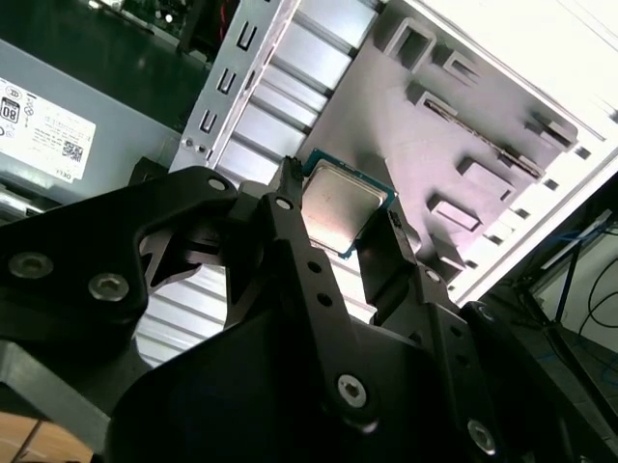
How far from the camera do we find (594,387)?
1048 mm

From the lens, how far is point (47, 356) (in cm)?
6.0

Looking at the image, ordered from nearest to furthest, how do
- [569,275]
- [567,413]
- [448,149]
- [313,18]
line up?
[567,413], [313,18], [448,149], [569,275]

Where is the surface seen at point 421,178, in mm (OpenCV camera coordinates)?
(113, -50, 381)

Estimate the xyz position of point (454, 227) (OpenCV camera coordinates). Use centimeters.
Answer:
(15.8, -0.2, 41.1)

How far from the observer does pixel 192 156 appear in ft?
0.648

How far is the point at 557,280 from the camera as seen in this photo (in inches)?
52.73

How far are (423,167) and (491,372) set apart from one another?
0.297 meters

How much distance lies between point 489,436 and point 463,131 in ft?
1.100

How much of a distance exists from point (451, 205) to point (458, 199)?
0.013 m

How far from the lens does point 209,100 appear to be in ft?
0.596

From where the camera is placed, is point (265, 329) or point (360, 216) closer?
point (265, 329)

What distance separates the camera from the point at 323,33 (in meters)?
0.319

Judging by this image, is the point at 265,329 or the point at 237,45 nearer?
the point at 265,329

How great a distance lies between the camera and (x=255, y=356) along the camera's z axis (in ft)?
0.228

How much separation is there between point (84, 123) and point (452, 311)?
204 millimetres

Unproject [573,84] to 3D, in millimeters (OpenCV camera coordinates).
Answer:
(235, -129, 335)

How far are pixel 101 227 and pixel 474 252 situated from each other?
43.0cm

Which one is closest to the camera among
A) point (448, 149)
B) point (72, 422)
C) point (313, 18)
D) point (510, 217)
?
point (72, 422)

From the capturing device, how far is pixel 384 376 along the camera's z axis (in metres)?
0.077

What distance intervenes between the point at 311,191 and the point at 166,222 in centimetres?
6.7

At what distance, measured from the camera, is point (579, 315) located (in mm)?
1460

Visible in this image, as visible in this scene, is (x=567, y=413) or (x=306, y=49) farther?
(x=306, y=49)
